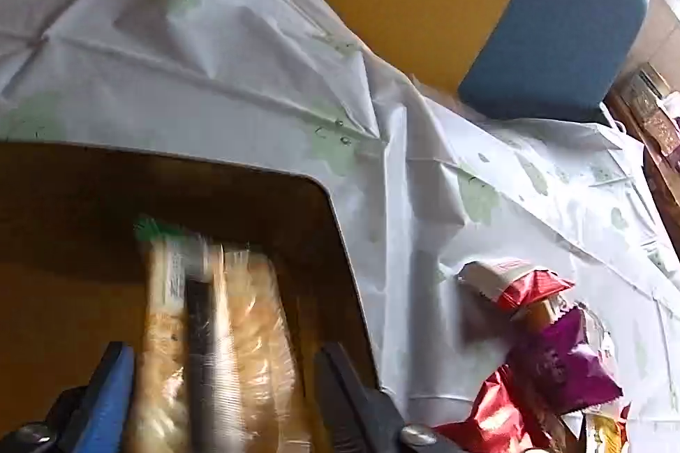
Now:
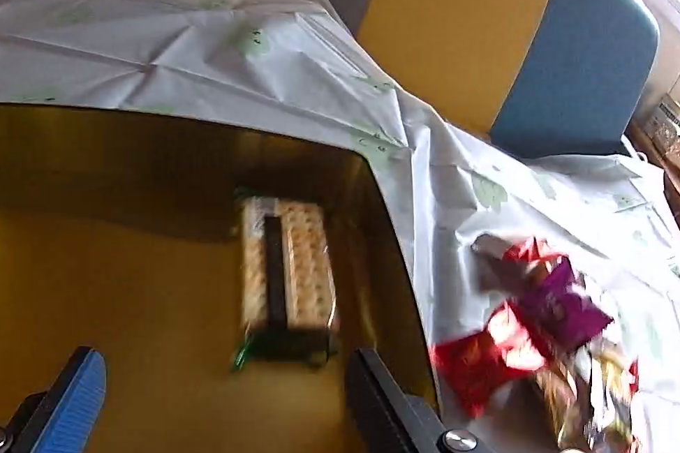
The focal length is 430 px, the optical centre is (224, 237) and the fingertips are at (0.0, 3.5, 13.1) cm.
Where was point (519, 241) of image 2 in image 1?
[517, 278]
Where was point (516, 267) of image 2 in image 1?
[511, 313]
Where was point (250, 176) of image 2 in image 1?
[164, 205]
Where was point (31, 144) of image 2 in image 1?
out of view
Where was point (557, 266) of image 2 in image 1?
[561, 315]
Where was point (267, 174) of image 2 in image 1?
[189, 201]
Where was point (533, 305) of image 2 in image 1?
[525, 357]
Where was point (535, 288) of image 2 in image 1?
[530, 333]
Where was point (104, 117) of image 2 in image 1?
out of view
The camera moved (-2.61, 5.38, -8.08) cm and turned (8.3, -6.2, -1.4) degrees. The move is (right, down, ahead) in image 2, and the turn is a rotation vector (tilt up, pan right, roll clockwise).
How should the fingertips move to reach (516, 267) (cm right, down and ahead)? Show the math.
Same point in image 1: (511, 313)
Lens distortion: noticeable, but triangulation still works here
With the camera's turn undone = (511, 313) rotated by (-8.3, 6.2, 1.4) degrees = (595, 398)
Shift in y = 398 - 267 = 131 px
Pixels from centre = 398 - 237 = 161 px
Depth = (focal length * move down - pixels from centre * move ahead) / shift = (430 * 5.38 - 161 * (-8.08)) / 131 = (2313.4 - (-1300.88)) / 131 = 3614.28 / 131 = 27.6 cm
Right of the camera: about 22.6 cm
Down from the camera: about 2.3 cm
Offset = (right, down, depth) - fingertips = (22.6, 2.3, 27.6) - (0.0, 3.5, 13.1) = (22.6, -1.2, 14.5) cm
If I closed now, would that point be between the fingertips? no
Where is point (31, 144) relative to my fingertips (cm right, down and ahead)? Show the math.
Same point in image 1: out of view, so can't triangulate
Depth by eye: about 24.6 cm
Right of the camera: about -12.1 cm
Down from the camera: about -5.8 cm
Offset = (right, down, depth) - fingertips = (-12.1, -5.8, 24.6) - (0.0, 3.5, 13.1) = (-12.1, -9.3, 11.5) cm
If I closed now, would that point be between the fingertips? no
